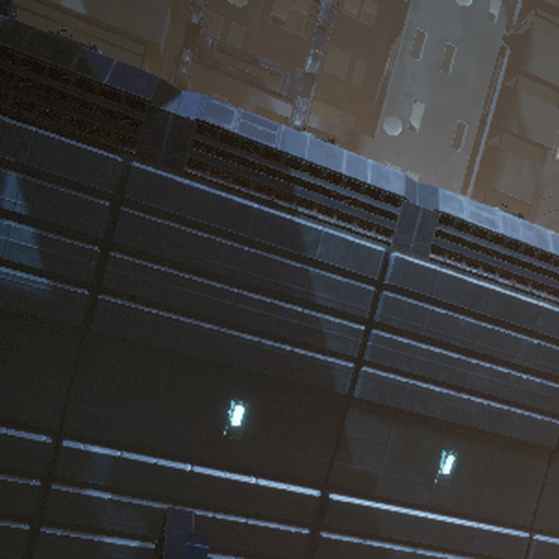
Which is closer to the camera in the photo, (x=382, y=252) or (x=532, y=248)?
(x=382, y=252)

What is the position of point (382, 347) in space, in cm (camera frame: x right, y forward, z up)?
(249, 1396, -166)

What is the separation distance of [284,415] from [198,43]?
16271 mm

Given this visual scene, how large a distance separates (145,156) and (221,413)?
5.76m

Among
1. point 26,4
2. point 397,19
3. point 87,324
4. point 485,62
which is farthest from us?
point 397,19

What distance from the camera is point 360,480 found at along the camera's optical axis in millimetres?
13807

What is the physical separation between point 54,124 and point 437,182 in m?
18.6

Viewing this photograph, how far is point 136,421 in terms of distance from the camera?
13208 mm

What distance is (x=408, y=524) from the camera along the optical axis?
44.9ft

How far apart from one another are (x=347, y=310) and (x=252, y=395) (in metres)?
2.96

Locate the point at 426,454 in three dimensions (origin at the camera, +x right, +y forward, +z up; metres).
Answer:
(3.72, 14.11, -4.42)

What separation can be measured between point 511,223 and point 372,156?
12.7 m

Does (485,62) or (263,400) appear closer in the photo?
(263,400)

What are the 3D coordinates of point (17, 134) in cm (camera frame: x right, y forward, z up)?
(-496, 1322, 262)

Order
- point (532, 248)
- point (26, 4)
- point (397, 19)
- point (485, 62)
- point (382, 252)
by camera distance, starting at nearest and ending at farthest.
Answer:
point (382, 252), point (532, 248), point (26, 4), point (485, 62), point (397, 19)

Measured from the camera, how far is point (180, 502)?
13170 mm

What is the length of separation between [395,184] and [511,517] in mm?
9201

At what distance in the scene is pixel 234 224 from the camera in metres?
13.7

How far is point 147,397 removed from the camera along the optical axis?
523 inches

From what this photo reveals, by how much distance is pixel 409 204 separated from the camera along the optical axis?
1480cm

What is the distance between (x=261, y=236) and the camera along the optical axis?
13755mm

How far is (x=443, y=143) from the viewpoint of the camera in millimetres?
28201

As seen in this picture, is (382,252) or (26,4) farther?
(26,4)
